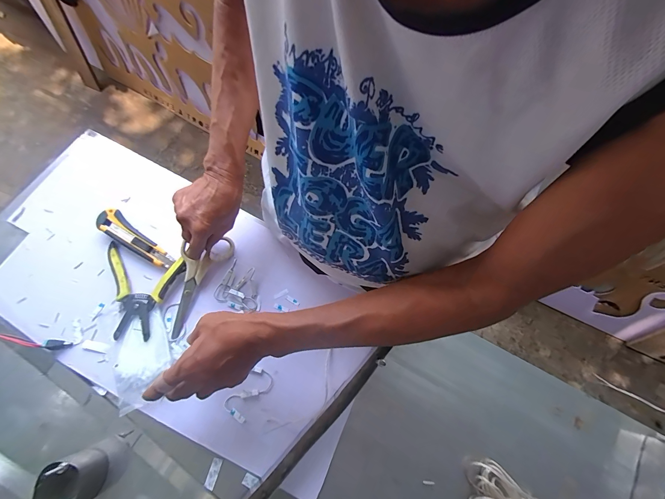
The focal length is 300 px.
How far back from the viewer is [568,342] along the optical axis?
126.9cm

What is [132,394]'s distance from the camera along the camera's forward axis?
43.6 cm

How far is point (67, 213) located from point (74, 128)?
4.848 ft

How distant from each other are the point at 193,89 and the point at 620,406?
7.261 ft

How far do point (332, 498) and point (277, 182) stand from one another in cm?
42.8

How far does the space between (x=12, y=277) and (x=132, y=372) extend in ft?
0.892

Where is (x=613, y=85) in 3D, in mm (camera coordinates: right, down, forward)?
(123, -72, 132)

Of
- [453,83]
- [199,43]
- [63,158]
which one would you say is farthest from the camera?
[199,43]

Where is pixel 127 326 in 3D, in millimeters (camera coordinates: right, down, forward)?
(-320, 120, 469)

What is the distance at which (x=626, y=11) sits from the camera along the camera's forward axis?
0.376 ft

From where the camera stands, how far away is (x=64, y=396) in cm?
47.4

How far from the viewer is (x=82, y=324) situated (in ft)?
1.562

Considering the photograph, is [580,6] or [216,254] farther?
[216,254]

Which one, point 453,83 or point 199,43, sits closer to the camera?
point 453,83

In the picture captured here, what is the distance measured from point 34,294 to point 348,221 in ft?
1.789

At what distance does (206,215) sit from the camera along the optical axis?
0.407 meters

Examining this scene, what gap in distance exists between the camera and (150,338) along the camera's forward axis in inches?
18.16

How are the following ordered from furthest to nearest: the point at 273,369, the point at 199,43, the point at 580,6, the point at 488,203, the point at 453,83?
1. the point at 199,43
2. the point at 273,369
3. the point at 488,203
4. the point at 453,83
5. the point at 580,6

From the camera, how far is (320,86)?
216 millimetres

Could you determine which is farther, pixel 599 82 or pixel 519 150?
pixel 519 150

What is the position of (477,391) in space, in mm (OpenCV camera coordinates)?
(225, 220, 466)

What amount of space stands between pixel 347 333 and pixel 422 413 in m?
0.249

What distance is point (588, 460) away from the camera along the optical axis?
45.3 cm
